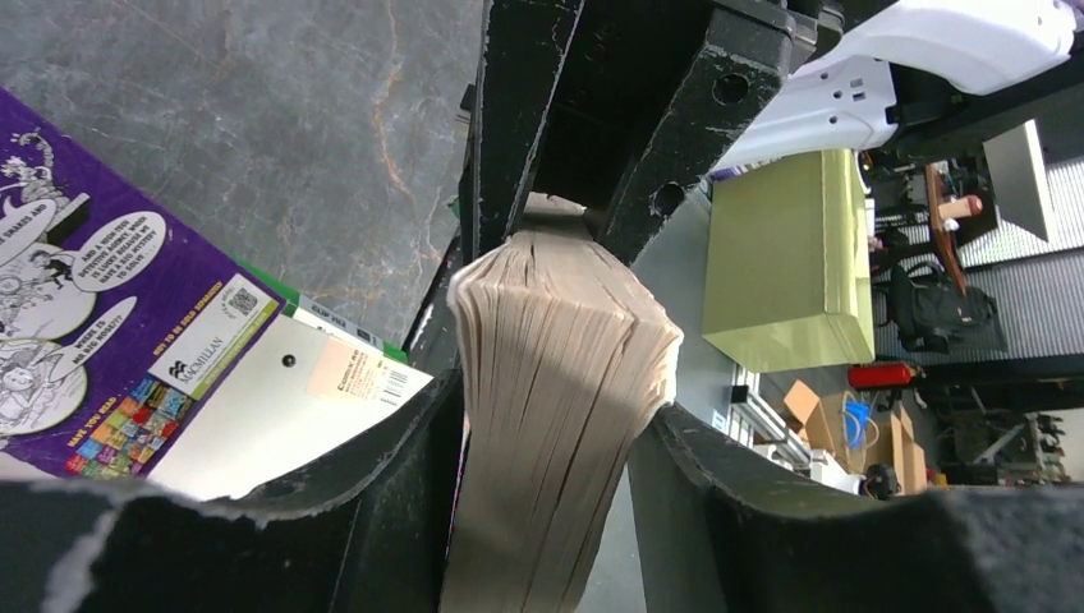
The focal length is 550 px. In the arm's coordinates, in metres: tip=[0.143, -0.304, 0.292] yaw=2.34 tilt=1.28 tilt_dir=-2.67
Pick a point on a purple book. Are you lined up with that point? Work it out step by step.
Purple book: at (137, 313)
Going straight down, the gripper lands at: (244, 426)
Offset right in the picture ~ -0.065 m
Offset up in the picture ~ 0.052 m
Picture right, in the arm's axes = (cos(yaw), sin(yaw)) = (cos(2.34), sin(2.34)) = (-0.696, 0.718)
Picture up, in the arm's axes = (-sin(yaw), cos(yaw)) = (-0.718, -0.696)
Move = offset right * picture right + offset up * picture up = -0.065 * (-0.696, 0.718) + 0.052 * (-0.718, -0.696) = (0.008, -0.083) m
New position = tip + move = (0.143, -0.304) + (0.008, -0.083) = (0.151, -0.387) m
Distance to move = sqrt(0.008**2 + (-0.083)**2) = 0.083 m
Lined up (within 0.02 m)? 0.083 >= 0.02, so no
